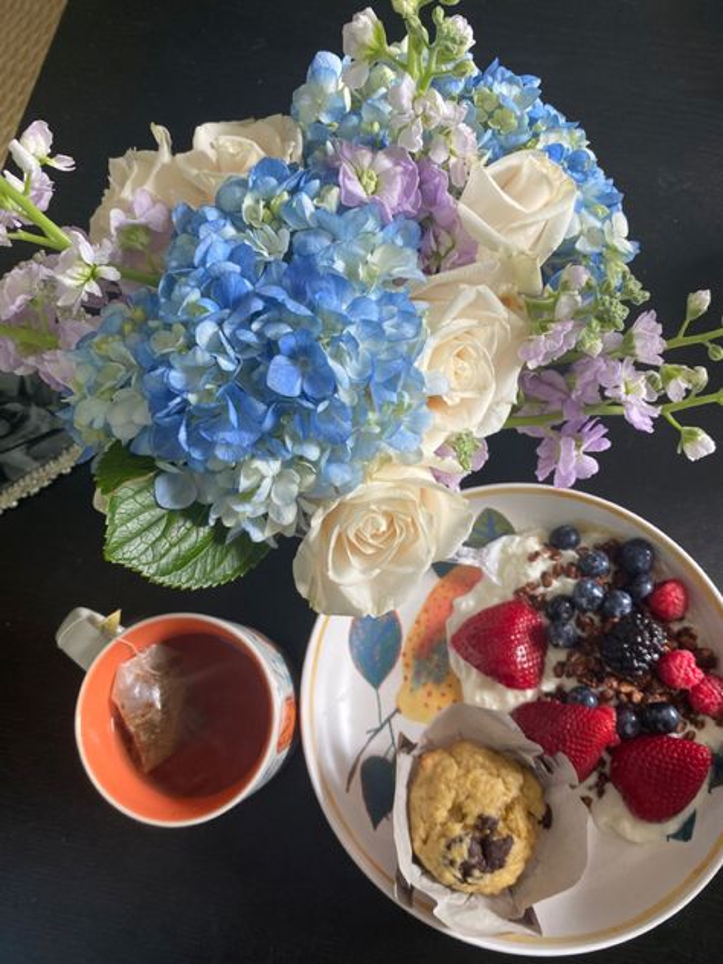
[request] What distance is there between the orange mug at pixel (218, 703) and the point at (409, 562)?
[reply] about 223 millimeters
[request] How far does the camera sit from the muffin paper wrapper?
[reply] about 656 millimeters
[request] If I'm looking through this camera, how far away is the strawberry at pixel (569, 731)?
[reply] about 658 millimeters
[request] So how far away from us is the orange mug in this picture?
[reply] about 678 millimeters
[request] From this vantage point, how far off is the blueberry muffin?
[reply] about 654 millimeters
[request] Distance between the tea bag at pixel (151, 703) and the blueberry muffin at pixel (473, 816) please
[reply] about 163 millimeters
